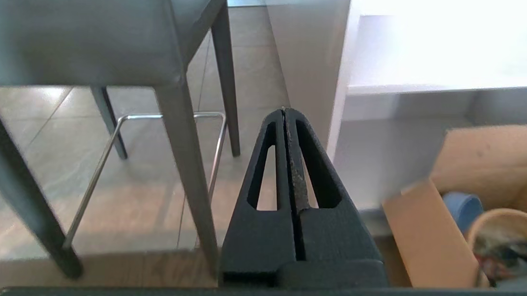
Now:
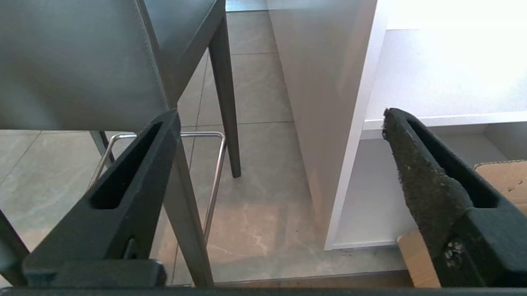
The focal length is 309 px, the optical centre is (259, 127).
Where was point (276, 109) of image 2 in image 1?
[274, 96]
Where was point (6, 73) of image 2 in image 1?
[52, 34]
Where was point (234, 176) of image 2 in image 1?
[234, 155]
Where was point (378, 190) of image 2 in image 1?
[366, 163]
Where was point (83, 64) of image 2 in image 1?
[115, 26]
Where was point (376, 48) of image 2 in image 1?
[355, 20]
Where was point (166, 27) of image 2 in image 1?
[176, 6]
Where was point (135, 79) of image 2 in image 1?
[156, 39]
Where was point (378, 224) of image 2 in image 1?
[364, 191]
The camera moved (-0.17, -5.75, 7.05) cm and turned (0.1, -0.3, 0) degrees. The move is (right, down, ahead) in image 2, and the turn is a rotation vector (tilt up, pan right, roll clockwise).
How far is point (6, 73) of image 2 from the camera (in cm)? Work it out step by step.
Match in image 1: (52, 34)
Lens distortion: small
Without the rotation = (52, 34) rotated by (-0.1, 0.3, 0) degrees = (54, 35)
Disparity in x = 54 - 6 = 48 px
Pixels from centre = 54 - 259 = -205 px
Depth = (focal length * move right - pixels from centre * move ahead) / disparity = (309 * (-0.17) - (-205) * 7.05) / 48 = (-52.53 - (-1445.25)) / 48 = 1392.72 / 48 = 29.0 cm
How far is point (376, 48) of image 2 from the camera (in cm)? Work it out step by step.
Match in image 1: (355, 20)
Lens distortion: small
Without the rotation = (355, 20) rotated by (-0.1, 0.3, 0) degrees = (357, 20)
Disparity in y = 20 - 48 = -28 px
Pixels from centre = 20 - 127 = -107 px
Depth = (focal length * move down - pixels from centre * move ahead) / disparity = (309 * (-5.75) - (-107) * 7.05) / (-28) = (-1776.75 - (-754.35)) / (-28) = -1022.4 / (-28) = 36.5 cm
